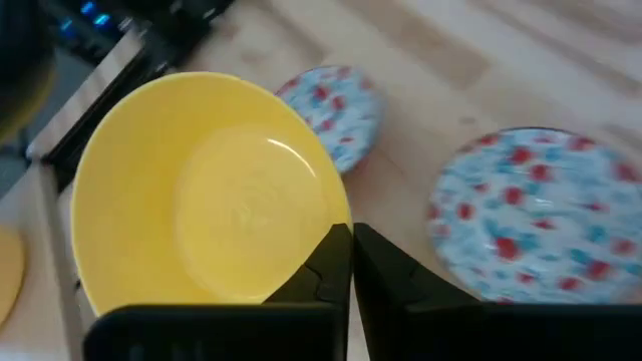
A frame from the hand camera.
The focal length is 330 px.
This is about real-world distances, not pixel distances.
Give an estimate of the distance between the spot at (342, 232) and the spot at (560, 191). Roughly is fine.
Just about 21 cm.
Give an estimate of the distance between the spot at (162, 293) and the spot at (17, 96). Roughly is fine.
Just about 20 cm.
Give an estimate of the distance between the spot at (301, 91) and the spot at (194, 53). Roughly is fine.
Just about 27 cm.
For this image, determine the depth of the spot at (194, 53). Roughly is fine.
It's 50 cm away.
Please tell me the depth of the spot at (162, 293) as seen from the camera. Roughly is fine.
Looks like 15 cm.
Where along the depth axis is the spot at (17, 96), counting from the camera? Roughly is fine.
23 cm, roughly.
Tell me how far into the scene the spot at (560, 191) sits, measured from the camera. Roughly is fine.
The camera is 23 cm from the spot at (560, 191).
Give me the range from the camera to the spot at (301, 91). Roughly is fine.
Around 33 cm.
